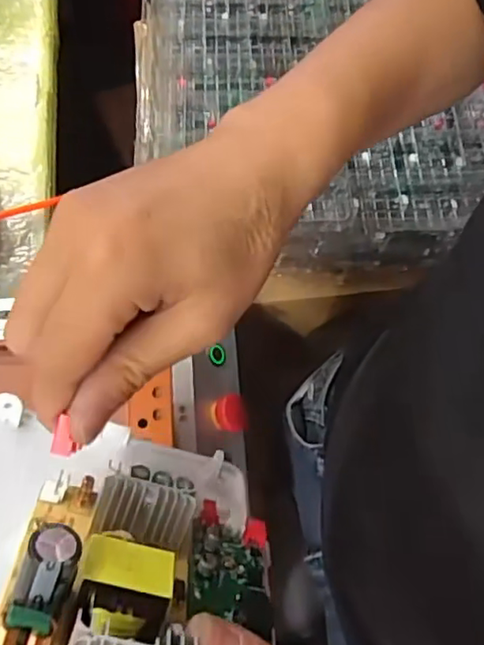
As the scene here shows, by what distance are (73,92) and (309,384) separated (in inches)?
44.47

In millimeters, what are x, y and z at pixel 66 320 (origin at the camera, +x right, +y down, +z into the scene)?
(-59, -2, 193)

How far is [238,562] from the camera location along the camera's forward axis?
23.8cm

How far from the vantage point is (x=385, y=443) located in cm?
32.0

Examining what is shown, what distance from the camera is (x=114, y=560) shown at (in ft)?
0.635

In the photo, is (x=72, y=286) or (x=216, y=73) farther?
(x=216, y=73)

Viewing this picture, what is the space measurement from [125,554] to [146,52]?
0.487 m

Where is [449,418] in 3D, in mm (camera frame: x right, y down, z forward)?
(94, 41, 281)

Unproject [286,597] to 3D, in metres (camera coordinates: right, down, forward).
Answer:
(0.083, 0.537, 1.287)

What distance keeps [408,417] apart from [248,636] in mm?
147

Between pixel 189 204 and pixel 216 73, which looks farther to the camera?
pixel 216 73

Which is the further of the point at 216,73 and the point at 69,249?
the point at 216,73

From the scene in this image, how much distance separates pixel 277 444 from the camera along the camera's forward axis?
1.345 m

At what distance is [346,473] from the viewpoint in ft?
1.161

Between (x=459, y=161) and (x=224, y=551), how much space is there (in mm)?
451

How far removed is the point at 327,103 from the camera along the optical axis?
25.1cm

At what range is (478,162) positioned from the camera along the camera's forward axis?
1.819ft

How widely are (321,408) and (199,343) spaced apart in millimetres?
359

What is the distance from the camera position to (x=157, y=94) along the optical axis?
21.69 inches

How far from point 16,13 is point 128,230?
74.1 cm

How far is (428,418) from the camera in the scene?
292mm
